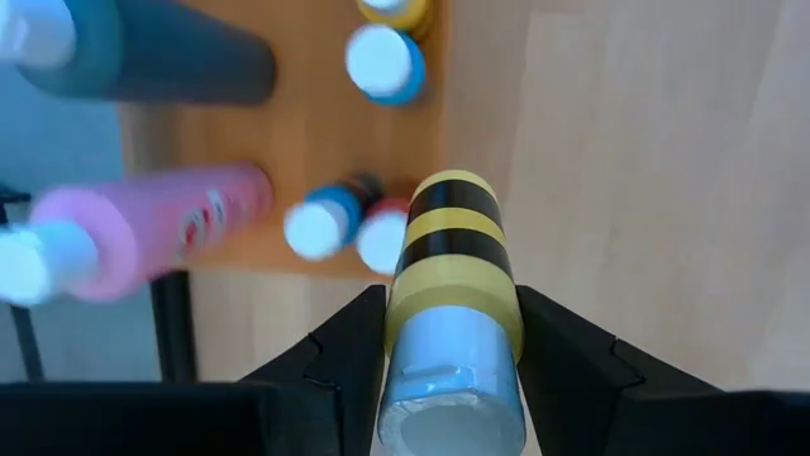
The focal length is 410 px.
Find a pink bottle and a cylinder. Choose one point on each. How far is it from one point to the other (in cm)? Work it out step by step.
Pink bottle: at (110, 233), depth ≈ 16.6 cm
Cylinder: at (451, 411), depth ≈ 6.6 cm
Gap in the image plane ≈ 13.2 cm
Depth gap = 16.6 − 6.6 = 10.0 cm
Straight-line distance = √(gap in the image plane² + depth gap²) = √(13.2² + 10.0²) = 16.6 cm
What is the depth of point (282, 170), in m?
0.293
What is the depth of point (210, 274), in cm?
32.3
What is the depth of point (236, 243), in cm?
31.2
